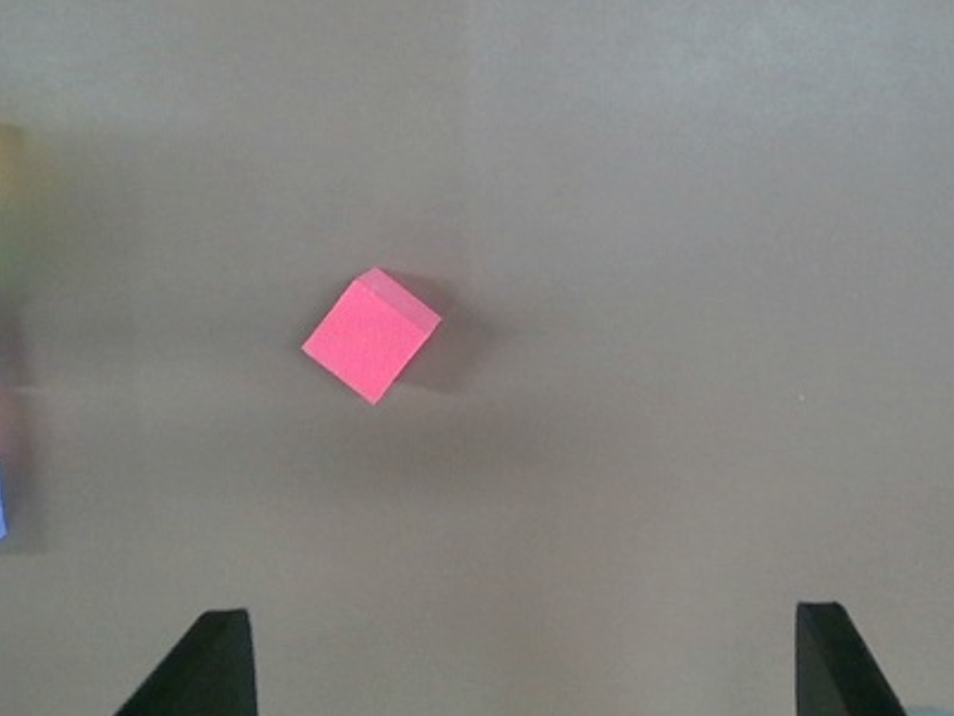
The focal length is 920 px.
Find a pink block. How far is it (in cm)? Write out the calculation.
Position in the image: (372, 331)
Endpoints: (338, 375), (406, 289)
Span in the image = √((406 - 338)² + (375 - 289)²) = 110 px
Actual span ≈ 7.3 cm
Distance = focal length · actual span / span in the image = 920 · 7.3 / 110 = 61.1 cm
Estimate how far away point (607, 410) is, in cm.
66.6
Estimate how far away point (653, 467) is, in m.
0.672
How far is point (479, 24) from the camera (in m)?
0.626
